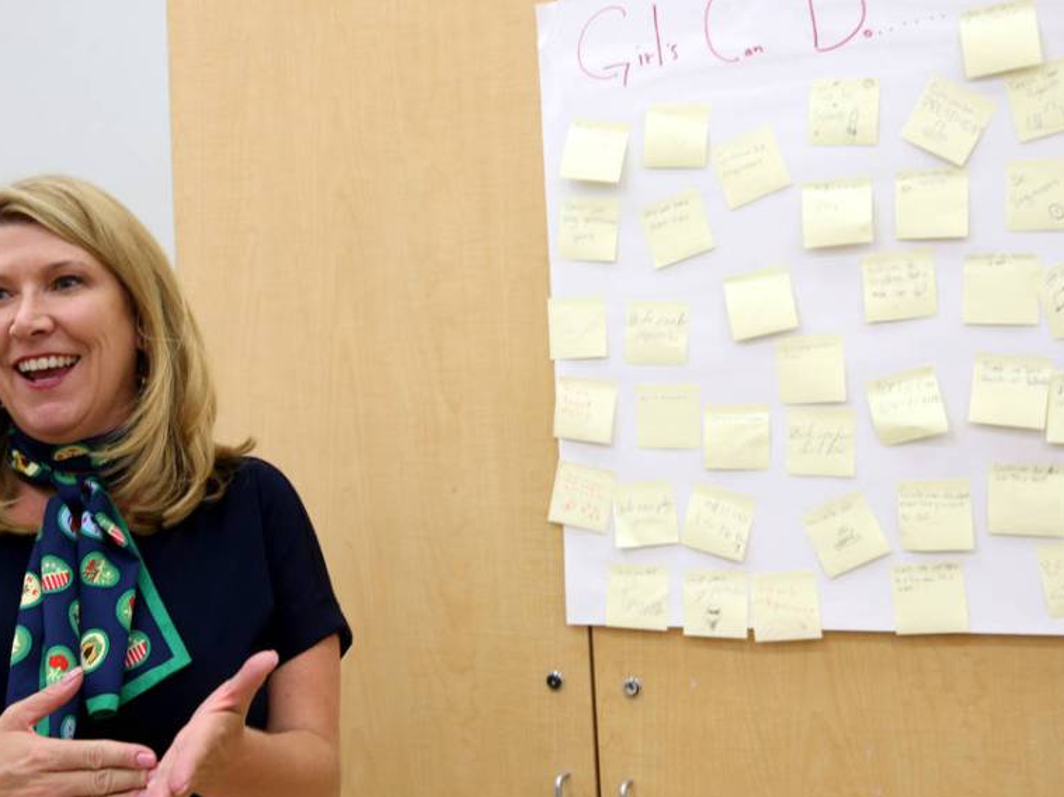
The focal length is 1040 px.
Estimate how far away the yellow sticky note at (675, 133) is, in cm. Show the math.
Opposite edges: (643, 137), (708, 137)
Real size ≈ 8.9 cm
Apparent size = 708 - 643 = 65 px
Depth = focal length × real size / apparent size = 1040 × 8.9 / 65 = 142.4 cm
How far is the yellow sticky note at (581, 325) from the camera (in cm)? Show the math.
Opposite edges: (577, 298), (577, 360)
Real size ≈ 8.8 cm
Apparent size = 360 - 298 = 62 px
Depth = focal length × real size / apparent size = 1040 × 8.8 / 62 = 147.6 cm
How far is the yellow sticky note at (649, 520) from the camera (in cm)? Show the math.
Opposite edges: (612, 515), (678, 515)
Real size ≈ 9.1 cm
Apparent size = 678 - 612 = 66 px
Depth = focal length × real size / apparent size = 1040 × 9.1 / 66 = 143.4 cm
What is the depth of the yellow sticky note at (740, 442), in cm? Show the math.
Opposite edges: (702, 438), (770, 438)
Real size ≈ 9.1 cm
Apparent size = 770 - 702 = 68 px
Depth = focal length × real size / apparent size = 1040 × 9.1 / 68 = 139.2 cm
